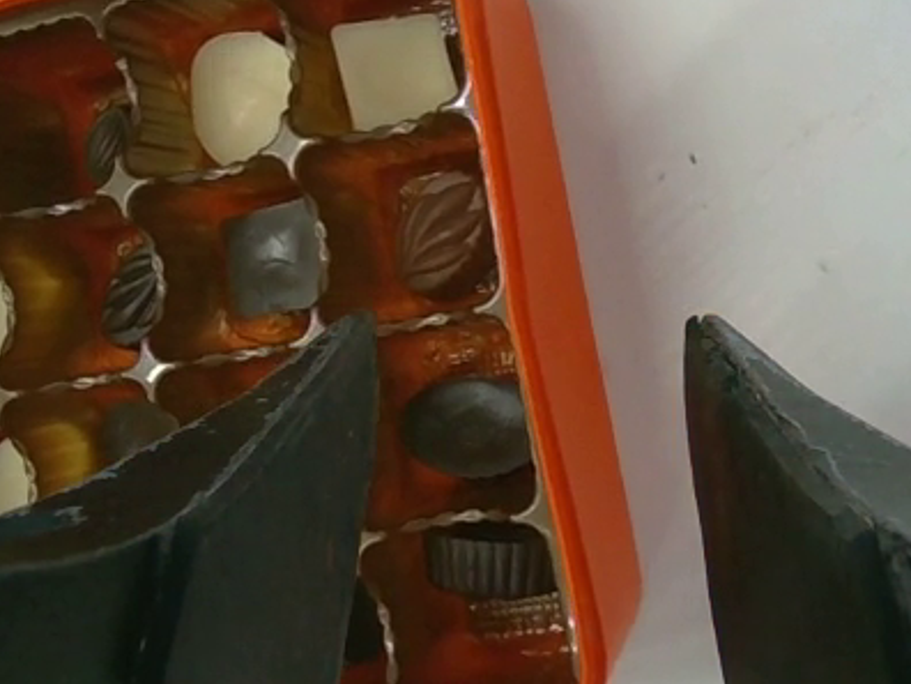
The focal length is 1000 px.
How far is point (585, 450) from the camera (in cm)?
21.7
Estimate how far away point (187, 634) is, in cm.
6.8
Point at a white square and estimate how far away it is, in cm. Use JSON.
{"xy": [396, 70], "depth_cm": 23.8}
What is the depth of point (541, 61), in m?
0.26
